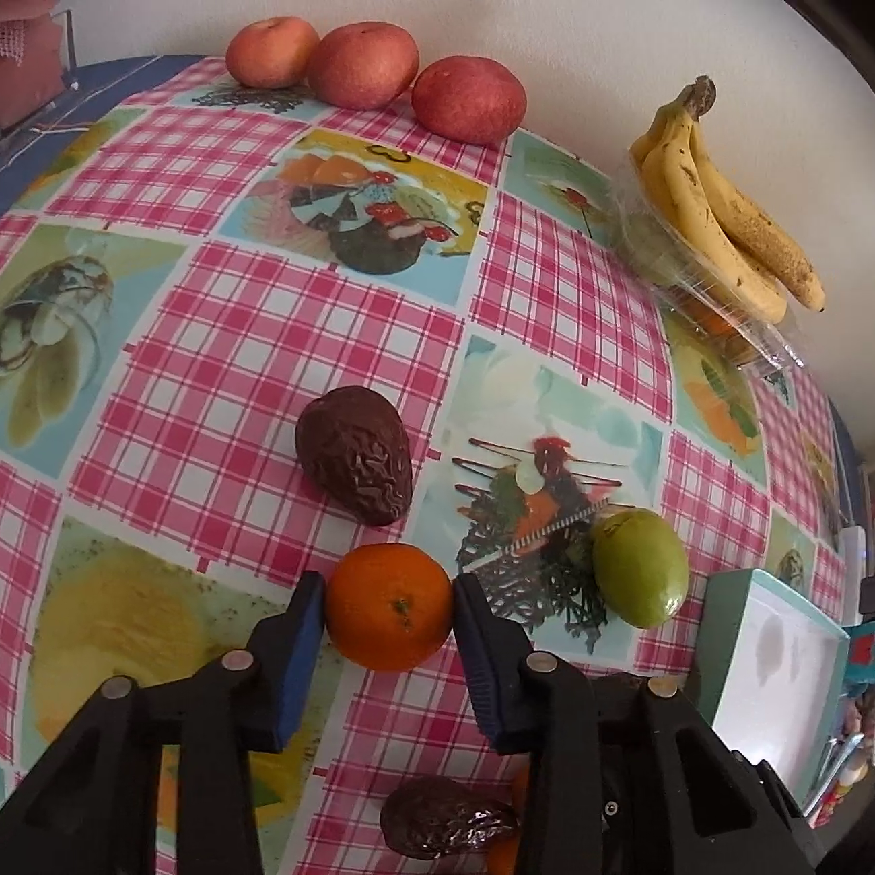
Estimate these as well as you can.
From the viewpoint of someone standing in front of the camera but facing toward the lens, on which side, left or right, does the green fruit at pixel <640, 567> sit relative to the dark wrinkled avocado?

Left

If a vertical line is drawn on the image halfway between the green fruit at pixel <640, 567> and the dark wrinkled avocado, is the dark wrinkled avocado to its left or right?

Left

